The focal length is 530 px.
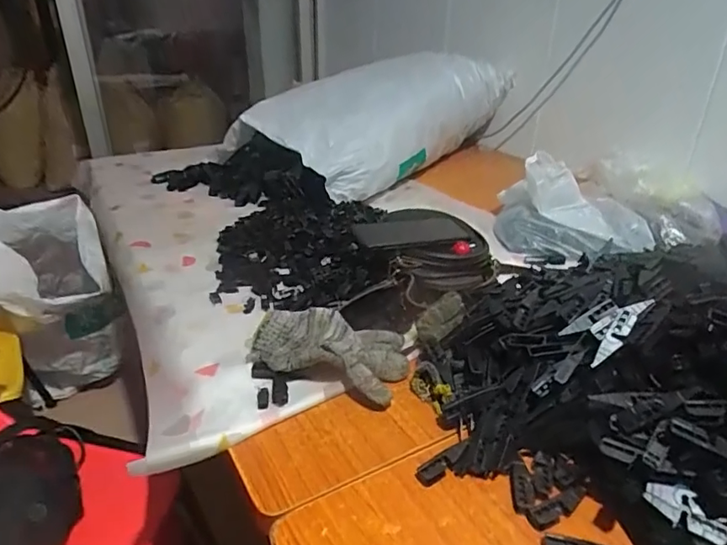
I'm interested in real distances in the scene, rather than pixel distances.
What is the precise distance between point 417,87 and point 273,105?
31.3 centimetres

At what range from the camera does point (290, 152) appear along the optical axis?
3.514 feet

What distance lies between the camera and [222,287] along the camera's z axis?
767mm

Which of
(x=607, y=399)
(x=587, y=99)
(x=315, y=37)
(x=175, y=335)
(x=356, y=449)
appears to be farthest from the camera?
(x=315, y=37)

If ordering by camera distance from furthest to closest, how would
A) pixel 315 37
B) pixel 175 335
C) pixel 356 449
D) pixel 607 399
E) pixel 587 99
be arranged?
pixel 315 37 → pixel 587 99 → pixel 175 335 → pixel 356 449 → pixel 607 399

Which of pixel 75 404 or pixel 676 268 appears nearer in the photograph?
pixel 676 268

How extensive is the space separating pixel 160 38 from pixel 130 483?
2.209 m

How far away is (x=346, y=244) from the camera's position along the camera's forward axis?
84.2 cm

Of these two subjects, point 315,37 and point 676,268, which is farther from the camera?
point 315,37

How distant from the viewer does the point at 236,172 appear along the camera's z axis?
1088mm

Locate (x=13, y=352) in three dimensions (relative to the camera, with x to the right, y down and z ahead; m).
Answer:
(-0.733, 0.168, 1.115)

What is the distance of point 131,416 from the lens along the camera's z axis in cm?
137.8

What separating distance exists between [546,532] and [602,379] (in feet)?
0.479

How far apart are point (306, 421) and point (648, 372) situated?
323 mm

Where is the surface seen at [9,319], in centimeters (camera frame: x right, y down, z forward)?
(-72.2, 9.5, 108.6)

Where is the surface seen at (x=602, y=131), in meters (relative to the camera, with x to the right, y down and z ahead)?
(0.602, -0.354, 1.323)

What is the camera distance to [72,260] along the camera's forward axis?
126.8 centimetres

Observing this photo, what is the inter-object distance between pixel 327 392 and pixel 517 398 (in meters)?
0.197

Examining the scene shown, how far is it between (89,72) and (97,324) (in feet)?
3.823

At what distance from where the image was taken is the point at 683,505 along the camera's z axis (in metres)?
0.403

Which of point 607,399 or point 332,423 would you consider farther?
point 332,423

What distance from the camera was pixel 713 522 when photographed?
39.2 centimetres

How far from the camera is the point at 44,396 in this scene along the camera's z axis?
1304 millimetres
